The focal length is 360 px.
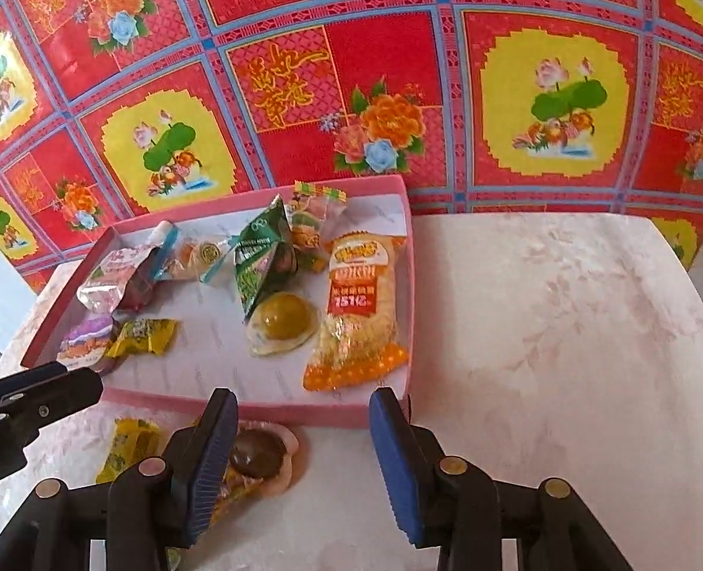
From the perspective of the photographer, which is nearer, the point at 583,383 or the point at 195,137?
the point at 583,383

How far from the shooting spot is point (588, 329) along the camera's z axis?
16.9 centimetres

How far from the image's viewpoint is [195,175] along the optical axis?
0.851 feet

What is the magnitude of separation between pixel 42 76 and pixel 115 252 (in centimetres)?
17.5

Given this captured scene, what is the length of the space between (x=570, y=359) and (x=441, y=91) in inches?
6.78

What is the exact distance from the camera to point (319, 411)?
0.478 ft

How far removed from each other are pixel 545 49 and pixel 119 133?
0.310 meters

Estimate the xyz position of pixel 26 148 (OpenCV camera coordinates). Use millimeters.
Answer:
(-302, -139, 221)

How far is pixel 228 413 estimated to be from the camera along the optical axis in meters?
0.099

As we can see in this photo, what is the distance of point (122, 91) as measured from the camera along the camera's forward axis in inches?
7.87

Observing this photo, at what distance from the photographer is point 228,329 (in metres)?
0.214

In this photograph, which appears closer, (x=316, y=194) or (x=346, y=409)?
(x=346, y=409)

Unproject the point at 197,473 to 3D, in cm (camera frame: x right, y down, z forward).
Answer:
(-3.4, 4.3, 6.9)

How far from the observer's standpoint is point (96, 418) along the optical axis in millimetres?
180

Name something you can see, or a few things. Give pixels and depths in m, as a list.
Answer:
- orange noodle bag [361,315]: 0.179 m
- yolk-like jelly [284,324]: 0.194 m
- brown jelly cup [261,456]: 0.143 m
- shallow pink box [293,412]: 0.149 m
- yellow packet [131,448]: 0.147 m

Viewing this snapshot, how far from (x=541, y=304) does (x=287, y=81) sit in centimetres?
20.5

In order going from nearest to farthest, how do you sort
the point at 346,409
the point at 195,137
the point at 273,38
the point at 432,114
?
1. the point at 346,409
2. the point at 273,38
3. the point at 432,114
4. the point at 195,137

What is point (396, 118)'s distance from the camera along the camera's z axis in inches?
8.61
